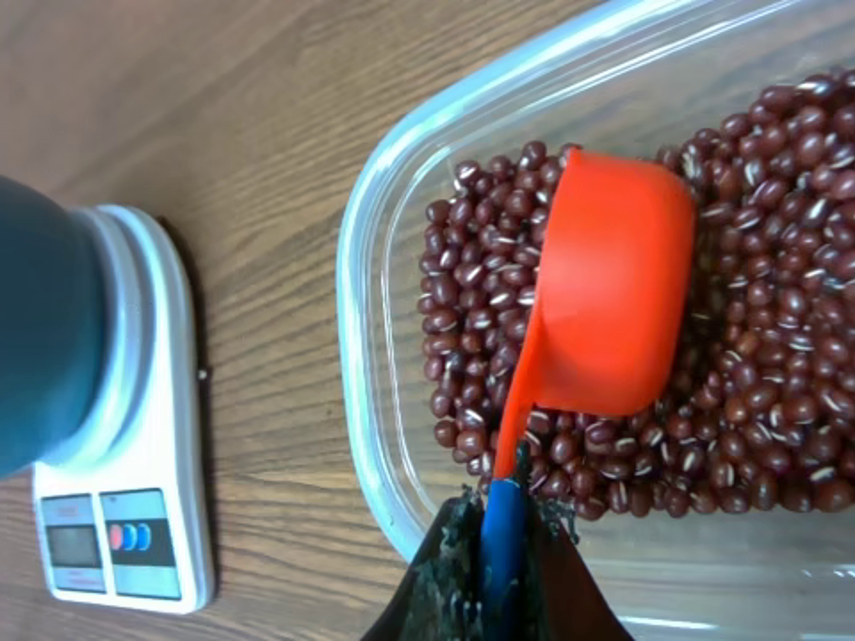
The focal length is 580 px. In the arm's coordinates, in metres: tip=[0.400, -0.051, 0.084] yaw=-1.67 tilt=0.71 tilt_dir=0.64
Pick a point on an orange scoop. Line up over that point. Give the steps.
Orange scoop: at (597, 355)
Where the gripper would land: (623, 477)
Gap right in the image ~ 0.005 m (measured in the arm's xy plane; from this camera angle, the point appears left of the landing spot)
Gap up in the image ~ 0.029 m
Image right, in the arm's axes = (cos(yaw), sin(yaw)) = (cos(-1.67), sin(-1.67)) = (-0.099, -0.995)
Image up, in the arm's axes = (-sin(yaw), cos(yaw)) = (0.995, -0.099)
Move = gap right * image right + gap up * image up = 0.005 * (-0.099, -0.995) + 0.029 * (0.995, -0.099) = (0.028, -0.008) m
Goal = tip + move = (0.400, -0.051) + (0.028, -0.008) = (0.428, -0.059) m
Length of the move = sqrt(0.028**2 + (-0.008)**2) = 0.029 m
Already lined up (within 0.02 m)? 0.029 >= 0.02, so no
